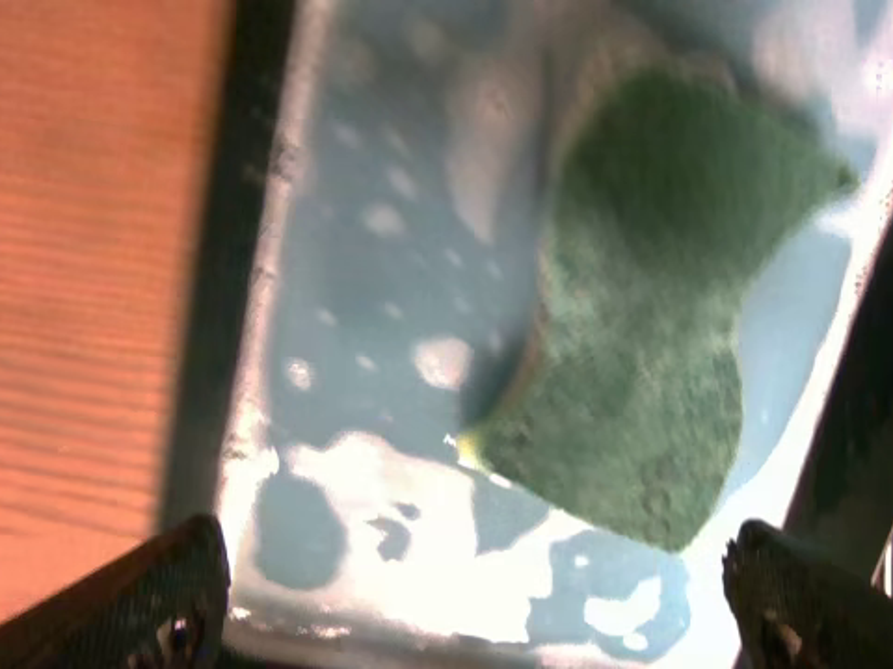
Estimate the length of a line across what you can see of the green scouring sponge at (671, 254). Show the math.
Physical span ≈ 10.9 cm
Endpoints: (563, 508), (738, 100)
Span in the image = √((738 - 563)² + (508 - 100)²) = 444 px
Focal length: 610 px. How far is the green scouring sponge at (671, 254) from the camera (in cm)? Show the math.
Distance from the camera = focal length · physical span / span in the image = 610 · 10.9 / 444 = 15.0 cm
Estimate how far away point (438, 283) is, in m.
0.172
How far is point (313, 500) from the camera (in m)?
0.184
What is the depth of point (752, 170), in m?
0.144
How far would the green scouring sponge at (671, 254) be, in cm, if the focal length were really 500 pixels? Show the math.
Distance from the camera = focal length · physical span / span in the image = 500 · 10.9 / 444 = 12.3 cm
